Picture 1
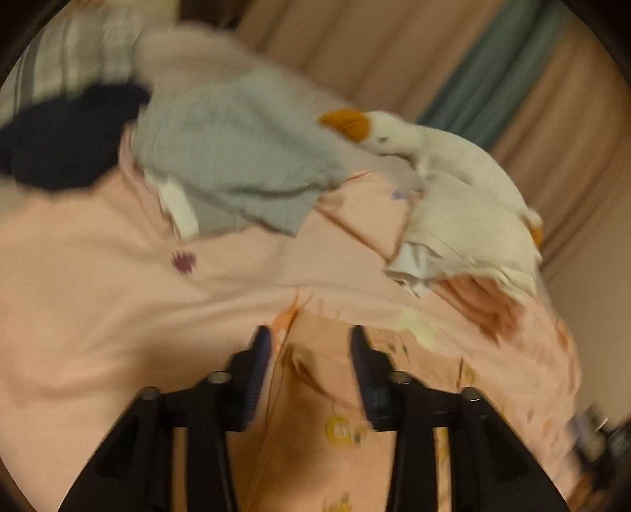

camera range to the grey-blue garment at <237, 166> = 24.3 cm
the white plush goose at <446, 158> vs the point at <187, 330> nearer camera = the point at <187, 330>
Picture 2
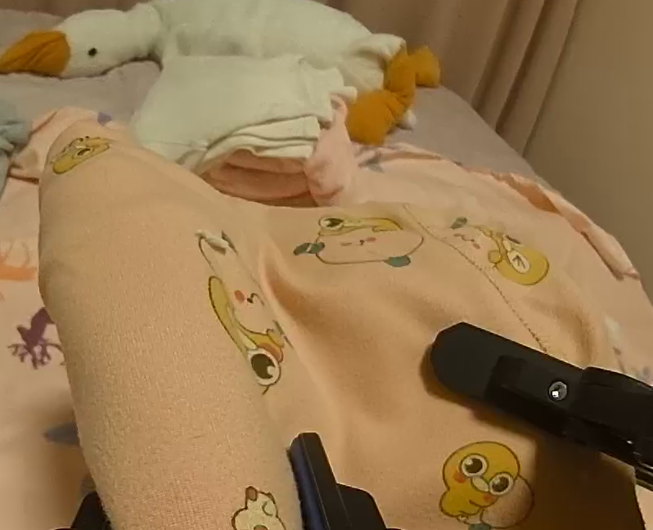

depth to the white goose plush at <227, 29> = 79.3 cm
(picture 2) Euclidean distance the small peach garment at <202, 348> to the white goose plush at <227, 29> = 83.2 cm
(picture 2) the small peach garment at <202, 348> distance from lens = 9.2 cm
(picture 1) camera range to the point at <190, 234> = 20.5 cm
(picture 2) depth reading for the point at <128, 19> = 79.3 cm
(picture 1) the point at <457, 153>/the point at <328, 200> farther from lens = the point at <457, 153>
